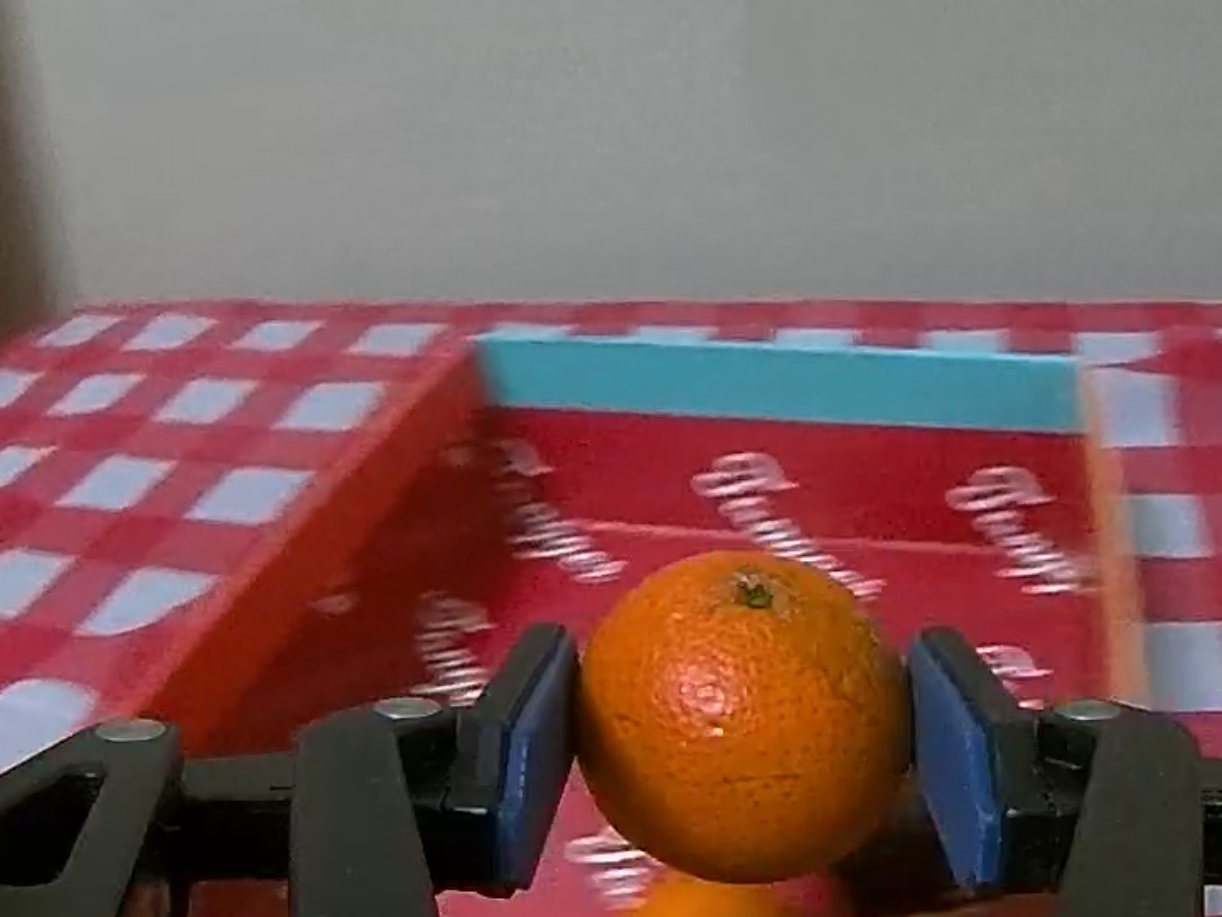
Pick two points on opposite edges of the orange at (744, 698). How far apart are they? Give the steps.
True span ≈ 3.7 cm
Edges: (744, 552), (744, 887)
Span in the image = 887 - 552 = 335 px
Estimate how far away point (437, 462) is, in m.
0.316
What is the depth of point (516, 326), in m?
0.499
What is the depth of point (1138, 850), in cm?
7.9
